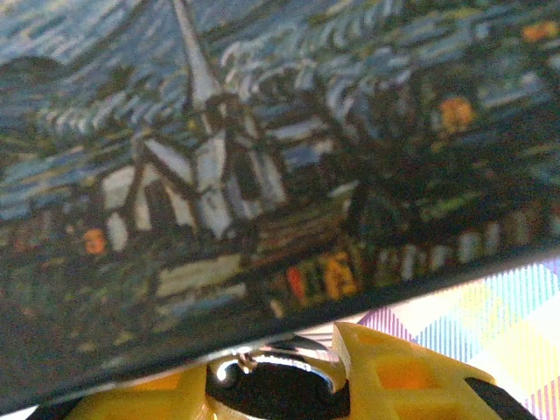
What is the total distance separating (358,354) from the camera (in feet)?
0.232

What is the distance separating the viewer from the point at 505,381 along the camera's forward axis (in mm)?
583

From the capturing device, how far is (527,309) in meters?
0.589

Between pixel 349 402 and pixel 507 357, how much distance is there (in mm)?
697

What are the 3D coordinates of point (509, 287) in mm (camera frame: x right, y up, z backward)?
(423, -138, -613)

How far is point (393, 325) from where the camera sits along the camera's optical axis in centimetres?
72.8

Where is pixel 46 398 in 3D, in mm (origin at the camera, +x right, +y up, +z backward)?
(-36, -30, -54)

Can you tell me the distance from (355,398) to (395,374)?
0.039ft

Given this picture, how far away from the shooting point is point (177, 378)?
6.3 cm

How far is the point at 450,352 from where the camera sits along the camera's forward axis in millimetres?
647

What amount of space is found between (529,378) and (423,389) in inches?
27.12

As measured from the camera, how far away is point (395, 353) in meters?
0.069

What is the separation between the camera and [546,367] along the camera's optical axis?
55.5 cm

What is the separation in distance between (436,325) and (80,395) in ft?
2.420

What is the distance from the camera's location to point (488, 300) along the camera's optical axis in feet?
2.060

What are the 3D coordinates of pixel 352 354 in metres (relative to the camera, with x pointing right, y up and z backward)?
(0.016, -0.030, -0.071)
